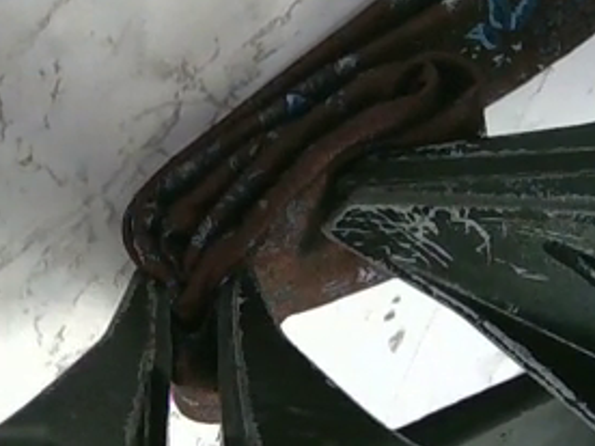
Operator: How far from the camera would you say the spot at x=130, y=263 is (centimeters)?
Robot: 15.3 centimeters
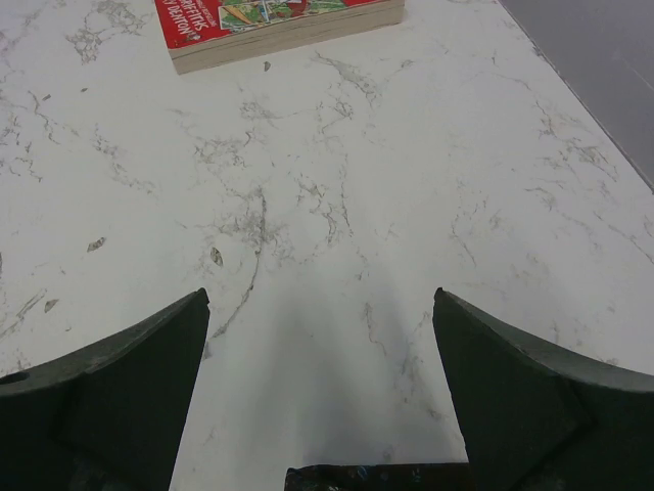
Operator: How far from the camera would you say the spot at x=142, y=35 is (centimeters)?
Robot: 34.1 centimeters
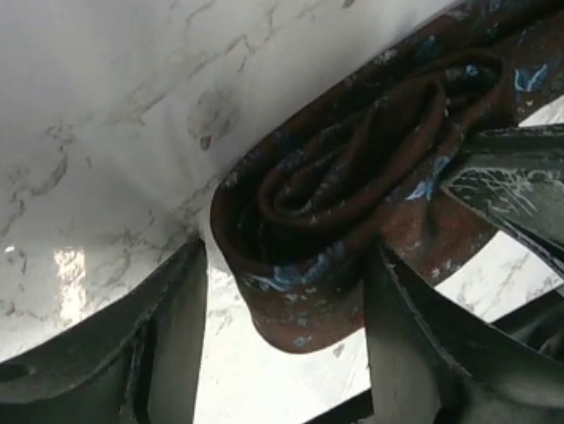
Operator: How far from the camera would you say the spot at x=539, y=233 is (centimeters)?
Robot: 14.6 centimeters
